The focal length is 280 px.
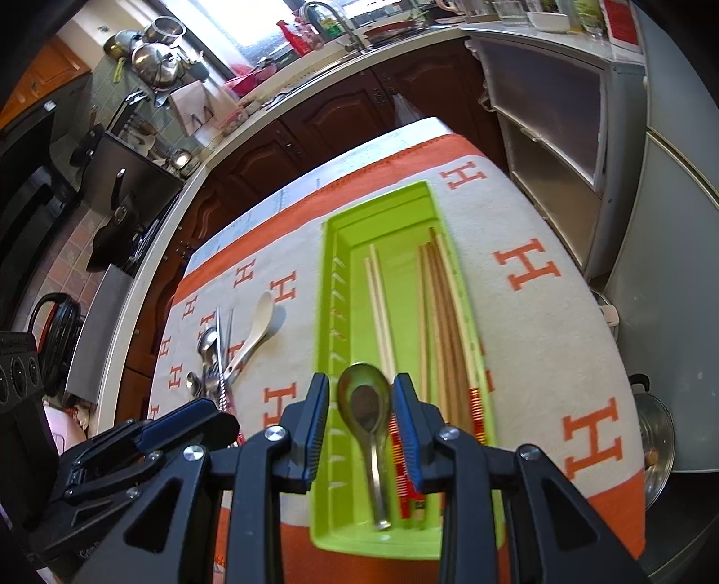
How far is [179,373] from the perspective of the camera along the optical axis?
15.24 inches

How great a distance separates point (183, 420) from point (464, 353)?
191mm

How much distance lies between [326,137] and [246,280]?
2.418 ft

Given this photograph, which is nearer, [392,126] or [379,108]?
[379,108]

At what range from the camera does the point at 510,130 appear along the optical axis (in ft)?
2.377

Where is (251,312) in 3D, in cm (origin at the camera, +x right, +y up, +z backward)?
(-14.6, -0.5, -35.1)

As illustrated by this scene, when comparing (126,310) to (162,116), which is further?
(162,116)

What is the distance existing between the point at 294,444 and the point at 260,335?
0.247 meters

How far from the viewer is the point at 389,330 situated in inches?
9.25

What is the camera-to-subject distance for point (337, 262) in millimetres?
272

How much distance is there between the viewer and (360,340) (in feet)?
0.804

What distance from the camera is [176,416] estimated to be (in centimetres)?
12.2

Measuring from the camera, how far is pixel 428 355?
0.686ft

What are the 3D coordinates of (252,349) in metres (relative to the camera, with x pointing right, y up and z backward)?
(-0.132, -0.049, -0.315)

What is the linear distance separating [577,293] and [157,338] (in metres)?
0.788

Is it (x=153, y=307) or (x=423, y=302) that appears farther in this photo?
(x=153, y=307)

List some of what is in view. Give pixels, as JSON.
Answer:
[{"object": "metal spoon", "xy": [365, 404]}]
